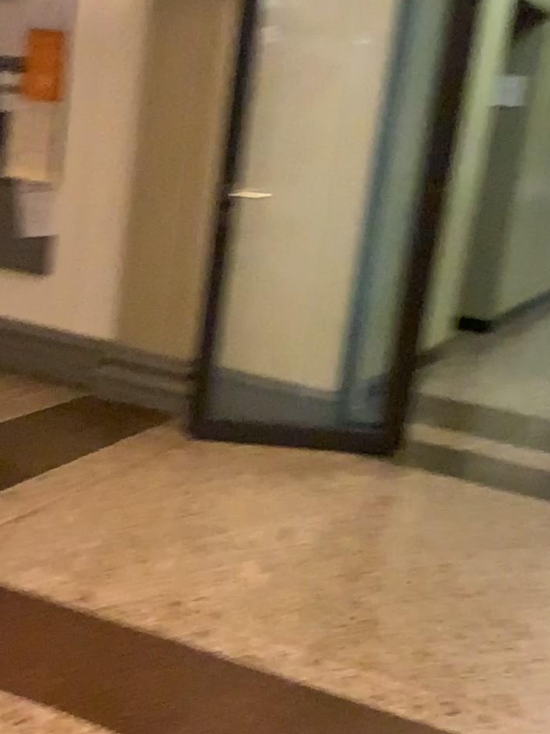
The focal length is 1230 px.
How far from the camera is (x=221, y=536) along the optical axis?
405 centimetres

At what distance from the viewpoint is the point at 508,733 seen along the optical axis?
9.89 feet

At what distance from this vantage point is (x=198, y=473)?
184 inches

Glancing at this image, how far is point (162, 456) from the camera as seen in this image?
4.82 m

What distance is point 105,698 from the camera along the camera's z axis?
2876mm

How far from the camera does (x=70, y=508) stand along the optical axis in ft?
13.5

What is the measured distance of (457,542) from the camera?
171 inches
